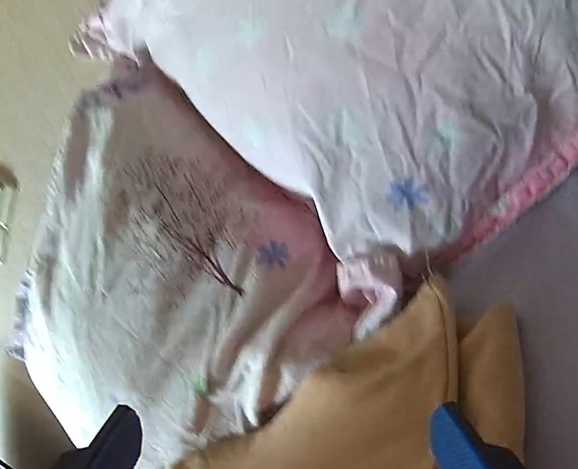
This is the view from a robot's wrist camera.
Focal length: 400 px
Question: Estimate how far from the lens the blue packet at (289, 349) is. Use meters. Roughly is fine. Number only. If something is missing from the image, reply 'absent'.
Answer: absent

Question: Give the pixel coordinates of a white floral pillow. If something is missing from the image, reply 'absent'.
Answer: (419, 42)

